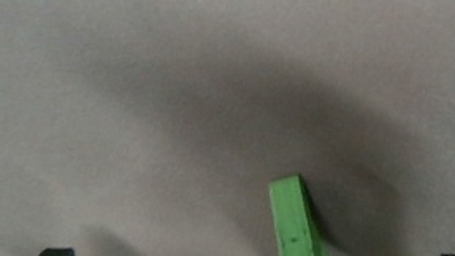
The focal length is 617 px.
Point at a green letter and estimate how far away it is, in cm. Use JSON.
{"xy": [303, 248], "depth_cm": 15.1}
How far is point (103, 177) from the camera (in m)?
0.16
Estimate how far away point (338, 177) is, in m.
0.16
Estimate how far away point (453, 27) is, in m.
0.16
